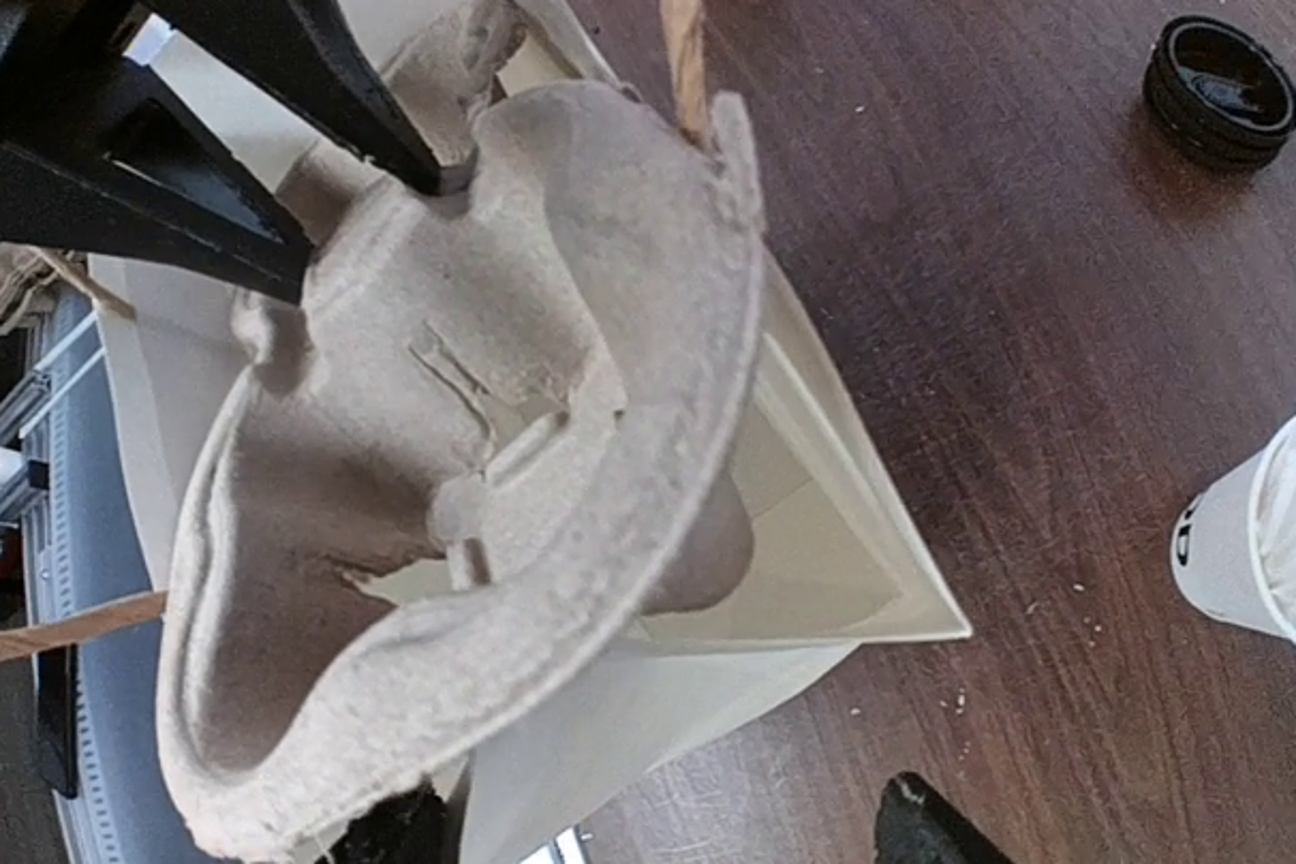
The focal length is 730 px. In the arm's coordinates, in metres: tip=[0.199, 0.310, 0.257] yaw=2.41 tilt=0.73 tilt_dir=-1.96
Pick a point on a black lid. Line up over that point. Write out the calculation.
Black lid: at (1217, 93)
Spot straight below the gripper: (813, 678)
Error right in the image ≈ 0.260 m
Error up in the image ≈ 0.274 m
Image right, in the arm's axes = (cos(yaw), sin(yaw)) = (cos(2.41), sin(2.41)) = (-0.744, 0.668)
Image up, in the arm's axes = (-sin(yaw), cos(yaw)) = (-0.668, -0.744)
Move = error right × image right + error up × image up = 0.260 × (-0.744, 0.668) + 0.274 × (-0.668, -0.744) = (-0.376, -0.030) m
Goal = tip + move = (0.199, 0.310) + (-0.376, -0.030) = (-0.177, 0.280) m
Distance to move = √((-0.376)² + (-0.030)²) = 0.377 m
Lined up to begin with (within 0.02 m)? 0.377 ≥ 0.02, so no
